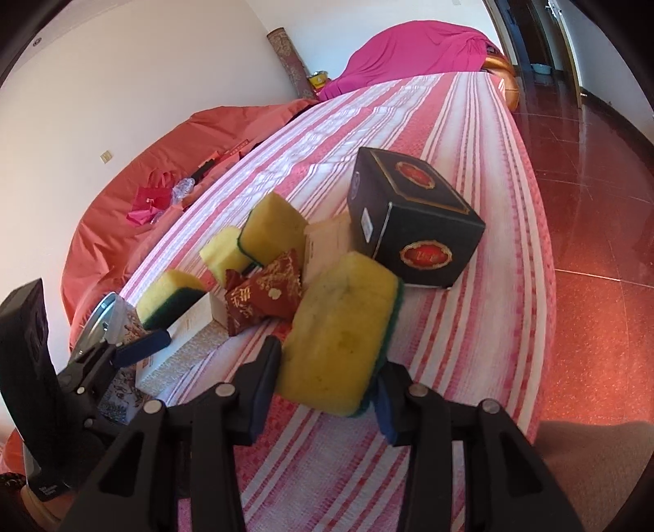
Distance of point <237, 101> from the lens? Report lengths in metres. Depth: 2.077 m.
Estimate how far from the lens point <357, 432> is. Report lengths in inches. Depth: 4.3 in.
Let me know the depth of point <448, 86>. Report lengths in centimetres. Close to 43.6 cm.
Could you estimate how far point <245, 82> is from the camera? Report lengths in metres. Around 2.089 m.
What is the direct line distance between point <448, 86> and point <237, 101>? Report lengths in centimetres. I'd say 248.3 cm.
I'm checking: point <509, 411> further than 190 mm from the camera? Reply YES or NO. NO
